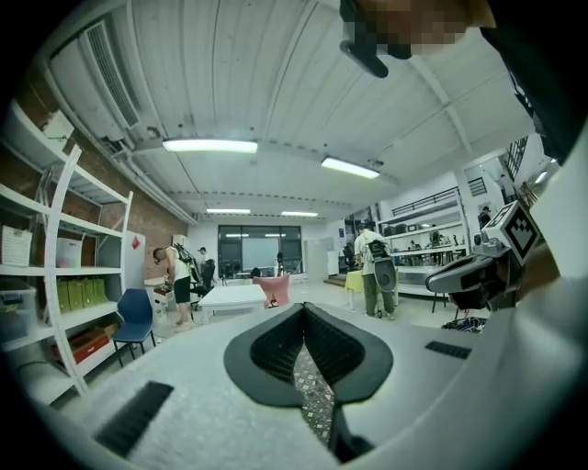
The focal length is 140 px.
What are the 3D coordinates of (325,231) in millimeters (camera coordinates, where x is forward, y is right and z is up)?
(5411, 1038, 129)

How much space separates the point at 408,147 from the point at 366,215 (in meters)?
3.987

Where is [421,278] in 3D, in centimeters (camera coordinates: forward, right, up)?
(258.2, 288.4, -103.6)

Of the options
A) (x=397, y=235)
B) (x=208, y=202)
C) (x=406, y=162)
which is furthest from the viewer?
(x=208, y=202)

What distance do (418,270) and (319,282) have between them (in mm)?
3606

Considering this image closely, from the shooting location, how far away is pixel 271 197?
374.2cm

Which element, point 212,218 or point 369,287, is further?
point 212,218

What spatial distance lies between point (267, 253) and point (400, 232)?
164.36 inches

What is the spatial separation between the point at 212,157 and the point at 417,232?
4.085 m

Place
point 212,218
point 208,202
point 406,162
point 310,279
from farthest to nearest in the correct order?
point 310,279 → point 212,218 → point 208,202 → point 406,162

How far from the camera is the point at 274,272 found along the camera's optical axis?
5049 millimetres

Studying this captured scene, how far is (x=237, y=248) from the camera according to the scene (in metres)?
4.706

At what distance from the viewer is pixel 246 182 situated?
2916 millimetres

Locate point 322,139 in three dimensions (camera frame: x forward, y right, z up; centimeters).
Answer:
(187.2, 36.2, 148.2)

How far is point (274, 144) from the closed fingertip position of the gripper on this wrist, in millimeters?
2325

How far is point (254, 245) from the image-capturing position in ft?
15.896

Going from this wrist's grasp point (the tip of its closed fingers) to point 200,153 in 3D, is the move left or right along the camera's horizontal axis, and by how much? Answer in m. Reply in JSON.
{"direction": "left", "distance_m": 1.644}

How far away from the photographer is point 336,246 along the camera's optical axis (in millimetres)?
5519

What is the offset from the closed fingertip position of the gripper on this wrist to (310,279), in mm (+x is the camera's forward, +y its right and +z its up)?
(5106, 441, -1675)

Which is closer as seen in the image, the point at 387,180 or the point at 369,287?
the point at 369,287

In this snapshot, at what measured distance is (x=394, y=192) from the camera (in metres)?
3.488

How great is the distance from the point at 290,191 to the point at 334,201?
157.5 cm

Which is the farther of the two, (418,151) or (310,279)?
(310,279)

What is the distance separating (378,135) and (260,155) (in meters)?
1.946

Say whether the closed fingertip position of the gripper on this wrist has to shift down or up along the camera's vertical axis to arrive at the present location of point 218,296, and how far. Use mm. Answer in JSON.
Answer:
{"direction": "down", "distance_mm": 551}

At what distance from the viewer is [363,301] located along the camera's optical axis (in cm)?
272.7

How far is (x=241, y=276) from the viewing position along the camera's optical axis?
4.744 m
